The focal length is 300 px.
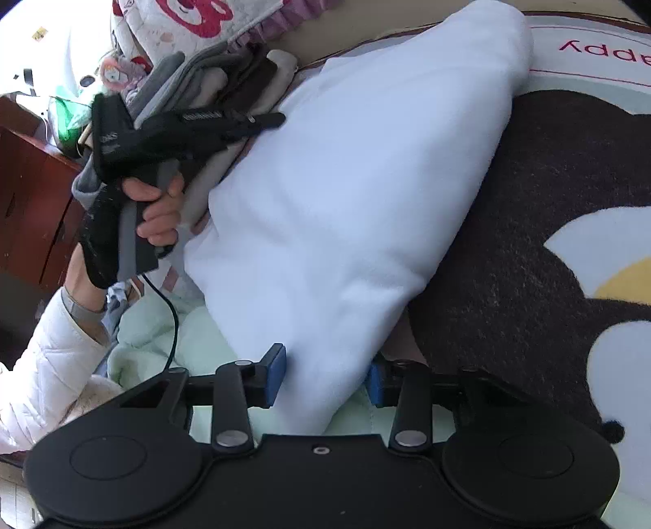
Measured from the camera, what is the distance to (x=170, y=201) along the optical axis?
255mm

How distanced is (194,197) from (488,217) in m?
0.414

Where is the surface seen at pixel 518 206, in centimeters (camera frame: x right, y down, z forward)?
(10.9, -4.2, 13.7)

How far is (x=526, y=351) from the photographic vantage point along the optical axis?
11.1 cm

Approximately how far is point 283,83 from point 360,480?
0.590 meters

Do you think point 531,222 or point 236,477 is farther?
point 531,222

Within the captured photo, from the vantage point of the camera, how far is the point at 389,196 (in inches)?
5.33

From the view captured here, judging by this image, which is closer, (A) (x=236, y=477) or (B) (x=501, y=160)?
(A) (x=236, y=477)

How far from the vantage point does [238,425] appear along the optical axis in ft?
0.203

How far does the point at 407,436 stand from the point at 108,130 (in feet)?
1.009

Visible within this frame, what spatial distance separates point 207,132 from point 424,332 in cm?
24.0

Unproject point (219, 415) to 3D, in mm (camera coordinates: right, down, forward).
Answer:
(-24, 32, 66)

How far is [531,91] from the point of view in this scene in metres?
0.152

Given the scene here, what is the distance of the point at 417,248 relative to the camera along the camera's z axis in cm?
13.3

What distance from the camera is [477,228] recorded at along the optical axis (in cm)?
15.1

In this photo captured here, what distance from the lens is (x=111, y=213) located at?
0.712 ft

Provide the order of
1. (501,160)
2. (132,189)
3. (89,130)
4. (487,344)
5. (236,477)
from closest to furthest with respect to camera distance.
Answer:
(236,477), (487,344), (501,160), (132,189), (89,130)

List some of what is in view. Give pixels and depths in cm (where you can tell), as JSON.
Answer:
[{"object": "dark patterned blanket", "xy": [549, 183], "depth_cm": 12.7}, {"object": "white fleece garment", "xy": [346, 195]}]
